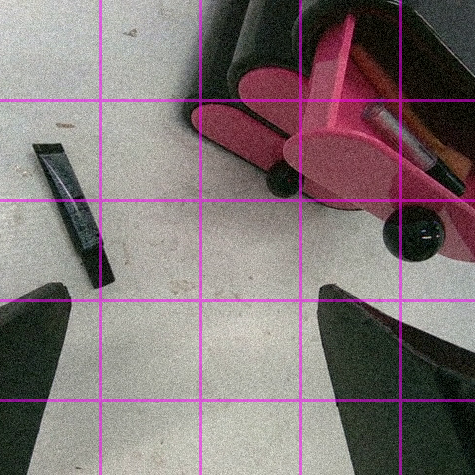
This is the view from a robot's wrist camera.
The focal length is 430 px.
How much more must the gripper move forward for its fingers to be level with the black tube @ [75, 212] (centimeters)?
That'd be 10 cm.
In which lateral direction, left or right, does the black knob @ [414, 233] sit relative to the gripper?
Should be right.
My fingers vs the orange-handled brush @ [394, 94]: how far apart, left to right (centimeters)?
Probably 11 cm to the right.
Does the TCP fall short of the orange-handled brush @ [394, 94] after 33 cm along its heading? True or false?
false
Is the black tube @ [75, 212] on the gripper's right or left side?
Looks like left.
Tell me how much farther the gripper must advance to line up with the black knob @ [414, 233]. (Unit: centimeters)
Estimated 6 cm.
